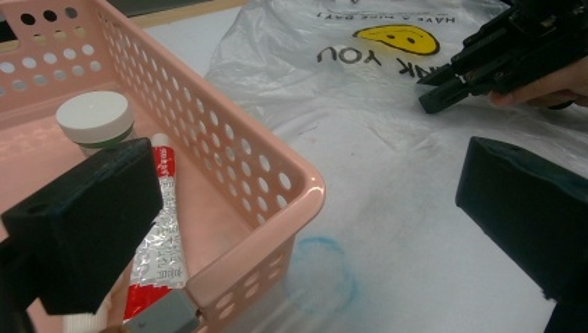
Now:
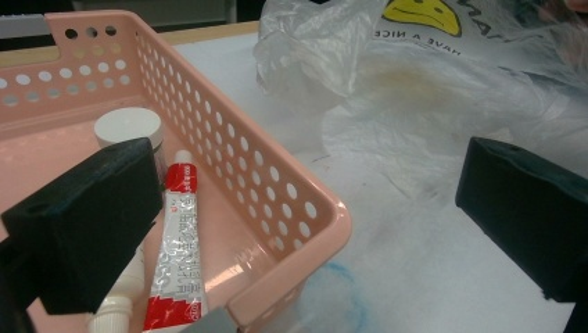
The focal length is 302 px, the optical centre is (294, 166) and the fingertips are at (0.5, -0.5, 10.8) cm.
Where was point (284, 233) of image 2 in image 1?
[264, 209]
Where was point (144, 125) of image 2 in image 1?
[110, 109]
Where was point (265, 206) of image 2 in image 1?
[243, 182]
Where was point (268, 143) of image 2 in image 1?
[237, 115]
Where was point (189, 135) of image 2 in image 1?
[164, 117]
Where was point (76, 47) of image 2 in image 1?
[36, 34]
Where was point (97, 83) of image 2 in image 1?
[66, 72]
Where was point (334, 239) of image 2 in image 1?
[306, 208]
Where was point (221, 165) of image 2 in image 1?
[197, 145]
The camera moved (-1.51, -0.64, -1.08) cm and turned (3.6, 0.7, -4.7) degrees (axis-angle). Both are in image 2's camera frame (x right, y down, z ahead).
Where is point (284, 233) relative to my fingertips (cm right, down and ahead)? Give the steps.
Same point in image 1: (264, 209)
Lens distortion: small
With the camera's turn undone = (264, 209) rotated by (-3.6, -0.7, 4.7) degrees = (256, 226)
Parallax in x = 256 - 284 = -28 px
Pixels from centre = 256 - 294 = -38 px
Depth = (focal length * move right - pixels from centre * move ahead) / parallax = (302 * (-1.51) - (-38) * (-1.08)) / (-28) = (-456.02 - 41.04) / (-28) = -497.06 / (-28) = 17.8 cm
Right of the camera = (x - centre x) * depth / focal length = (284 - 294) * 17.8 / 302 = -0.6 cm
Down from the camera = (y - centre y) * depth / focal length = (233 - 166) * 17.8 / 302 = 3.9 cm
From the fingertips = (right, down, depth) - fingertips = (-0.6, 3.9, 17.8) - (0.5, -0.5, 10.8) = (-1.1, 4.4, 7.0) cm
Would the fingertips close on that exact spot? no
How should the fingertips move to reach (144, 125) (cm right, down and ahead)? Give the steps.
Same point in image 1: (110, 109)
Lens distortion: small
With the camera's turn undone = (110, 109) rotated by (-3.6, -0.7, 4.7) degrees = (112, 113)
Parallax in x = 112 - 144 = -32 px
Pixels from centre = 112 - 294 = -182 px
Depth = (focal length * move right - pixels from centre * move ahead) / parallax = (302 * (-1.51) - (-182) * (-1.08)) / (-32) = (-456.02 - 196.56) / (-32) = -652.58 / (-32) = 20.4 cm
Right of the camera = (x - centre x) * depth / focal length = (144 - 294) * 20.4 / 302 = -10.1 cm
Down from the camera = (y - centre y) * depth / focal length = (125 - 166) * 20.4 / 302 = -2.8 cm
From the fingertips = (right, down, depth) - fingertips = (-10.1, -2.8, 20.4) - (0.5, -0.5, 10.8) = (-10.6, -2.3, 9.6) cm
Would the fingertips close on that exact spot? no
